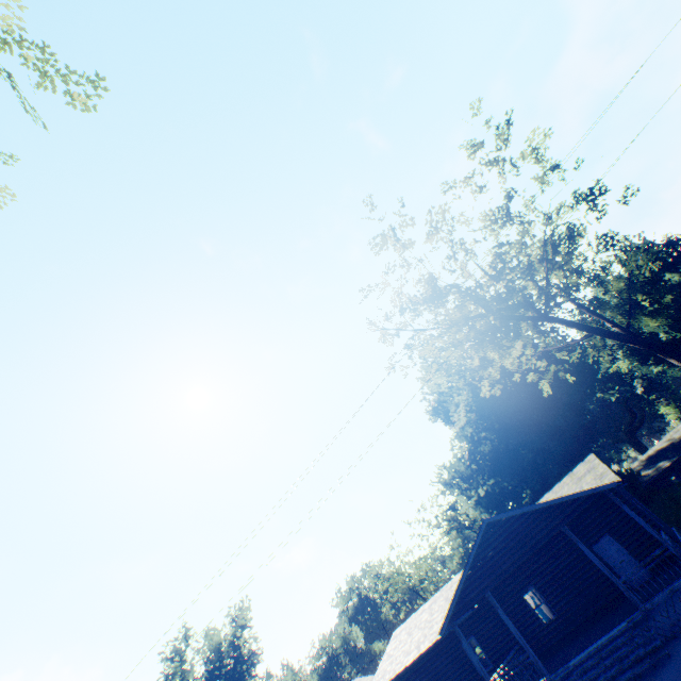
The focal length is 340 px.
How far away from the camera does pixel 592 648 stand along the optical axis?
13.5m

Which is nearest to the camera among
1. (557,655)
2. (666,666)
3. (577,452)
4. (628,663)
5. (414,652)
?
(666,666)

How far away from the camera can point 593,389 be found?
4559 cm

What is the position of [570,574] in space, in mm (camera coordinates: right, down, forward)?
(12633, 12808, 18672)

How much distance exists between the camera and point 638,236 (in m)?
56.3

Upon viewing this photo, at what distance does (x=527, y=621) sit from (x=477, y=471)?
2050 centimetres

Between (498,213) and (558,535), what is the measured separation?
18.2 meters

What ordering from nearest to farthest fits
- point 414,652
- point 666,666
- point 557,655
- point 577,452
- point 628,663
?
point 666,666
point 628,663
point 557,655
point 414,652
point 577,452

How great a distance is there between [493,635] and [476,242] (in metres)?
22.5

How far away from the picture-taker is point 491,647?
19.9 m

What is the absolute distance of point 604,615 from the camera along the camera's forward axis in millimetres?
16984

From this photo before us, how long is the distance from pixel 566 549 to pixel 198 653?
292 feet

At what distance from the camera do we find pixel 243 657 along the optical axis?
73625 mm

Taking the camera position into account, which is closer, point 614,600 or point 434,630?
point 614,600

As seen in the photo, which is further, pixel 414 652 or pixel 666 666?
pixel 414 652

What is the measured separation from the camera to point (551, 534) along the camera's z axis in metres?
15.8

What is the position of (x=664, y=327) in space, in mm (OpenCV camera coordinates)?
(38955, -1599, 40938)

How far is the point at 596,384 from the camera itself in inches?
1845

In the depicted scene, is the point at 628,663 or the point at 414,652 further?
the point at 414,652

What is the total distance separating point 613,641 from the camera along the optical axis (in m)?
13.6

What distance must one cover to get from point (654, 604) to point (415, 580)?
7323 cm

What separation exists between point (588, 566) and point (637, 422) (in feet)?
240

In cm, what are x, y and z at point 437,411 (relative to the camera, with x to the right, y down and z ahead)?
(1350, 981, 4722)
